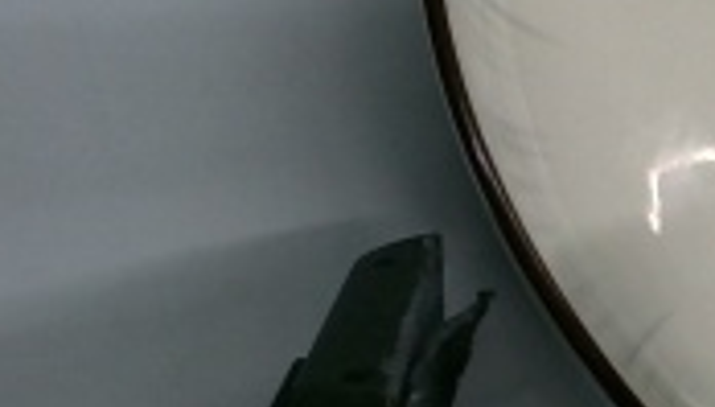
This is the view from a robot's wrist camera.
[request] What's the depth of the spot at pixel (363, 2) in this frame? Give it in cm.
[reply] 14.5 cm.
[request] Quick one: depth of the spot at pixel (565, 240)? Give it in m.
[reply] 0.135 m.
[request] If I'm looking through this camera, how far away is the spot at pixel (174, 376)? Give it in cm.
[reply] 11.8 cm.
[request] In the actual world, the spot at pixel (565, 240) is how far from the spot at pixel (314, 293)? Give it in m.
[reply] 0.039 m.
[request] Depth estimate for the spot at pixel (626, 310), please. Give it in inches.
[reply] 5.2 in.
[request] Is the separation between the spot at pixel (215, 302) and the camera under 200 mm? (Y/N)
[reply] Y.
